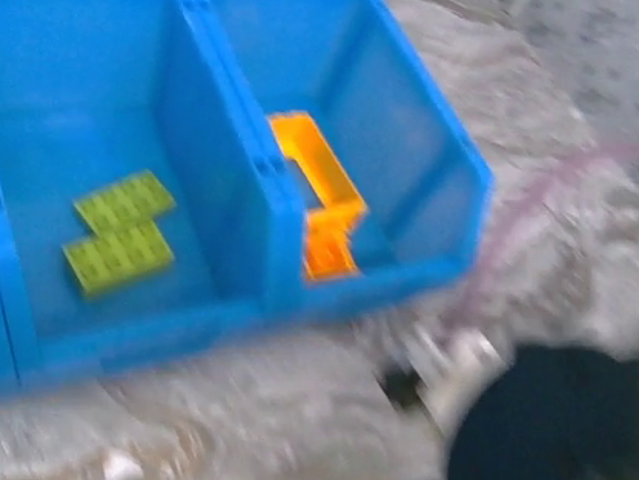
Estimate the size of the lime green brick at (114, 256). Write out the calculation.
Real size ~ 6.4 cm
Opposite edges: (74, 273), (164, 237)
Size in the image = sqrt((164 - 74)**2 + (273 - 237)**2) = 97 px
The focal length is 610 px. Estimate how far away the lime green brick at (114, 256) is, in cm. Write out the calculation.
Depth = focal length * real size / size in the image = 610 * 6.4 / 97 = 40.2 cm
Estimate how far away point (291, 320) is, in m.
0.389
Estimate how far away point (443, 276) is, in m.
0.421
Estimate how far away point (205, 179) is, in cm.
41.7
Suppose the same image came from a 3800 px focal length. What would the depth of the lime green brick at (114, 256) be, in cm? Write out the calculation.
Depth = focal length * real size / size in the image = 3800 * 6.4 / 97 = 250.7 cm
